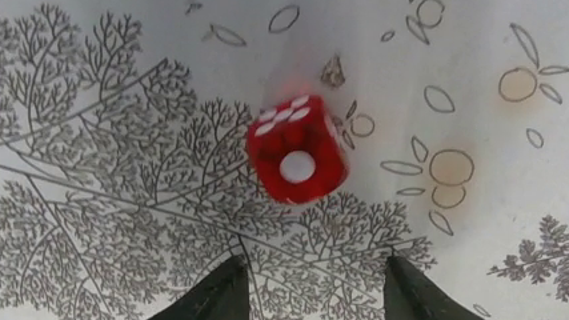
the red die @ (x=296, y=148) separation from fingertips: 4 cm
